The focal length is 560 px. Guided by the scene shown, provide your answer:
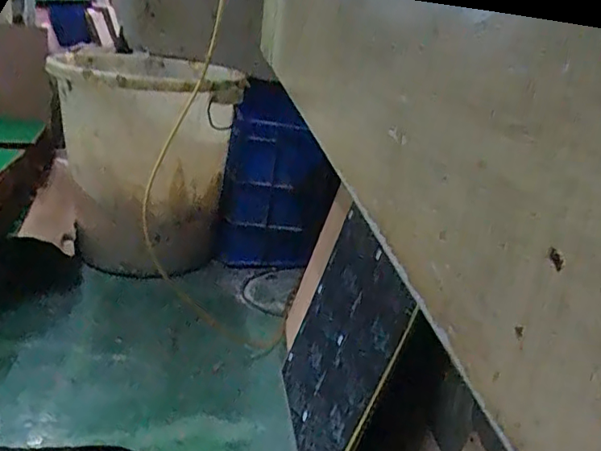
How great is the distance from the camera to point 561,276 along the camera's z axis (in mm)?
139

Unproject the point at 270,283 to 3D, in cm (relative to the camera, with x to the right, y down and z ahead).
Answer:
(-8.5, 16.4, 157.6)

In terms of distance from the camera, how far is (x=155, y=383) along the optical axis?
3.932 ft

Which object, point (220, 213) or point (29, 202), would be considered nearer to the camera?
point (29, 202)

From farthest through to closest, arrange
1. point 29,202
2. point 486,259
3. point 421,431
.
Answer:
point 29,202, point 421,431, point 486,259

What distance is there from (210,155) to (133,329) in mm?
528

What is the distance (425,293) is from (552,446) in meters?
0.091

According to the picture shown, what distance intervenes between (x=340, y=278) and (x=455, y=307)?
867mm

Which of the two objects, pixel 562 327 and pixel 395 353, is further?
pixel 395 353

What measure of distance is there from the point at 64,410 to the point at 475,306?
3.579 ft

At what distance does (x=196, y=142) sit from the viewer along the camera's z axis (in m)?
1.533

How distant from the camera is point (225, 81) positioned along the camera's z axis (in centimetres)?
147.9

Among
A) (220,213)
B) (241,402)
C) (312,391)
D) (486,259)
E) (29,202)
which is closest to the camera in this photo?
(486,259)

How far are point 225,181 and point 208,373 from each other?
65.5cm

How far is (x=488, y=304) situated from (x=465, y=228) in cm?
3.0

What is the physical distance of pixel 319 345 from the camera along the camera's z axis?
3.598 ft

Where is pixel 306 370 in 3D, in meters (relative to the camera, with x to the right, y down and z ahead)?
(0.012, 0.282, 1.091)

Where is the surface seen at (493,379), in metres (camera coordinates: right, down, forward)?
(0.058, 0.046, 0.168)

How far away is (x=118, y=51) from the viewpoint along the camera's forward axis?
1.909m

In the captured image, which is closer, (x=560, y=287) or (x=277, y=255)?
(x=560, y=287)

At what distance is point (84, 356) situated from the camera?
1.222m

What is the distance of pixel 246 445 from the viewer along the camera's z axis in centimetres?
102.1

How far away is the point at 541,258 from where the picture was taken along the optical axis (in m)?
0.144
